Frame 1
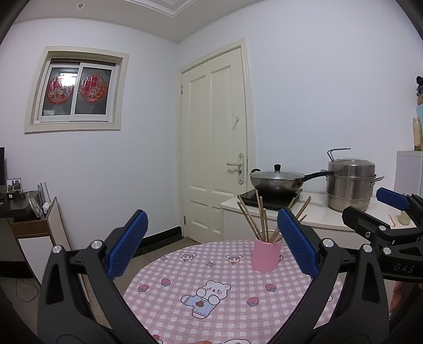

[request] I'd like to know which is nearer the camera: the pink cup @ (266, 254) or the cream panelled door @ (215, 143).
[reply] The pink cup
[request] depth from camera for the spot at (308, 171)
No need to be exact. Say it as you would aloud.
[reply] Ninety-six centimetres
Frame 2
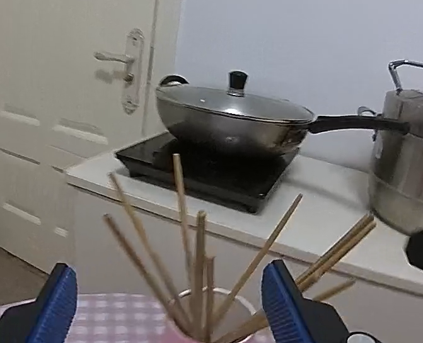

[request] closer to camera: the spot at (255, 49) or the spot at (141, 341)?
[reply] The spot at (141, 341)
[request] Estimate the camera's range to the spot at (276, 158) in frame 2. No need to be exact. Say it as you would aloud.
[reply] Seventy-nine centimetres
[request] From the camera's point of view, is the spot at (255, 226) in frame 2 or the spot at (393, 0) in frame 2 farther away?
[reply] The spot at (393, 0) in frame 2
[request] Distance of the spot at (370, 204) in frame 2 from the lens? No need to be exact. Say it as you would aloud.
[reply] Seventy-one centimetres
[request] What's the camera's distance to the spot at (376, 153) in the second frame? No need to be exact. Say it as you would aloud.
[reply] Sixty-eight centimetres
